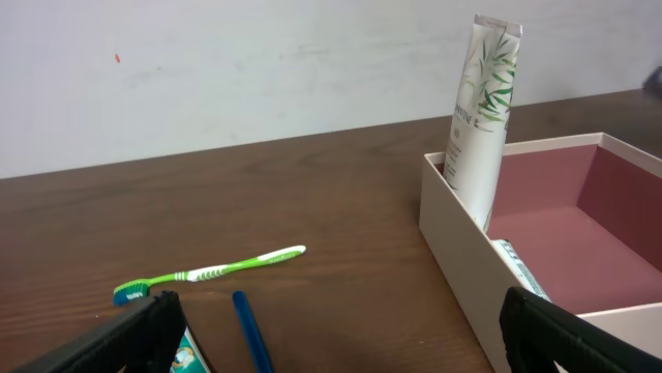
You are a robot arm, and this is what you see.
Query: Estimate the true distance between the surface at x=78, y=204 and the surface at x=329, y=50. (Unit: inches) No need to be exact. Digits only.
Result: 17
Query: I'm trying to figure out if the surface at x=307, y=79 or the surface at x=627, y=321 is closer to the camera. Which?
Result: surface at x=627, y=321
Query: How far does the camera sit from the surface at x=547, y=244? (Unit: inches) No need to be exact. Digits only.
Result: 13
Query: Distance, the surface at x=627, y=321 to the surface at x=547, y=244? (Unit: inches) No need to be exact. Digits only.
Result: 7
Query: distance camera the surface at x=329, y=50
(Unit: inches) No need to be exact. Digits only.
Result: 22
Query: From this vantage point, how far off is the surface at x=605, y=158? (Unit: inches) No need to be exact. Digits only.
Result: 13
